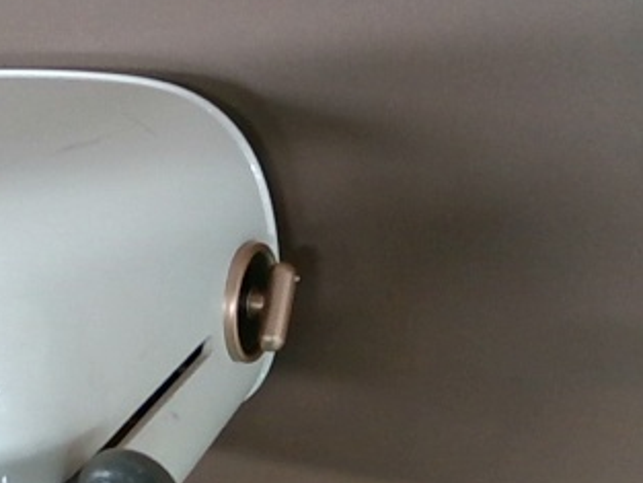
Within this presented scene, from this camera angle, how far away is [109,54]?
283mm

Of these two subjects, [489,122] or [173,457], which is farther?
[489,122]

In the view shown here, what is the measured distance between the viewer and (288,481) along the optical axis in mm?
329

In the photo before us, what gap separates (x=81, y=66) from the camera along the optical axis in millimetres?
288

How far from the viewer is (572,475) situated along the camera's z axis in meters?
0.290

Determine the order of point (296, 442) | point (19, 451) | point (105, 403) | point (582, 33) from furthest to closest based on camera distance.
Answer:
1. point (296, 442)
2. point (582, 33)
3. point (105, 403)
4. point (19, 451)

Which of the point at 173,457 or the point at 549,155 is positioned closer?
the point at 173,457

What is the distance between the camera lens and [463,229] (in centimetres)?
26.9

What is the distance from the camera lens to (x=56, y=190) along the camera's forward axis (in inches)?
7.46

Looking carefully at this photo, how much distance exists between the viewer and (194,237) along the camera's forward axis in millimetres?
227

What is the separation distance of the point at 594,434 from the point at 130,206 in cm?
18.0

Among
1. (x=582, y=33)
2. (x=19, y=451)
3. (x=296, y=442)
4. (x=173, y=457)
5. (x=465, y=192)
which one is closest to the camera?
(x=19, y=451)

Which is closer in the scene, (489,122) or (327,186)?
(489,122)

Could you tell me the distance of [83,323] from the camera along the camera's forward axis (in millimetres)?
175

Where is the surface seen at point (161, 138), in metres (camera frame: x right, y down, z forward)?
(-0.048, -0.031, 0.235)

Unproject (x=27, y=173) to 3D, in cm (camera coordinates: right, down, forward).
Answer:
(-7.3, -1.7, 19.0)

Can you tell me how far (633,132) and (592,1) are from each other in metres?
0.040

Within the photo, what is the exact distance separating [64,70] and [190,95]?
0.063 m

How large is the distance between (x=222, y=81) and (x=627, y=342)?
0.160m

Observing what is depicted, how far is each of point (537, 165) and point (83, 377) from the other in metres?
0.155

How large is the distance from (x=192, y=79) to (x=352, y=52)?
0.059m

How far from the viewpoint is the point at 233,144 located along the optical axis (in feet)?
0.857

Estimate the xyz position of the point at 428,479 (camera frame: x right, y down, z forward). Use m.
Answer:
(0.040, 0.092, 0.308)
